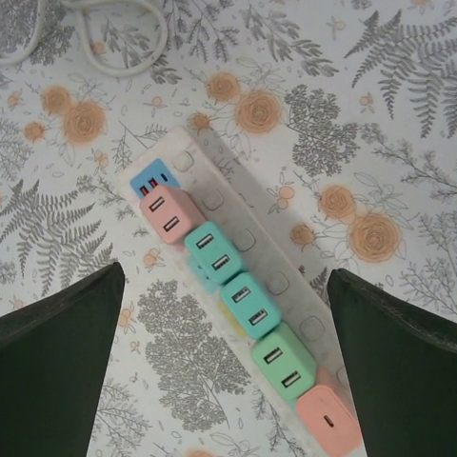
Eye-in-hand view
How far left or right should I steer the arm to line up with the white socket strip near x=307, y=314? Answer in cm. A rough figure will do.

right by 6 cm

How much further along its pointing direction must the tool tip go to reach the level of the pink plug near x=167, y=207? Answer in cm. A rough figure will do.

10 cm

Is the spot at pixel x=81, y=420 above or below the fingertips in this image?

below

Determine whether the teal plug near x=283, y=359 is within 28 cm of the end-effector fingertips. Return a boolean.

true

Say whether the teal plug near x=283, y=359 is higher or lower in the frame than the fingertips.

lower

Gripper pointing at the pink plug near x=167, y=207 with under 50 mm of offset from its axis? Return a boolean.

false

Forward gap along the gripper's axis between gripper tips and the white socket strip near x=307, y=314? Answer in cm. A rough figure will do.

5 cm

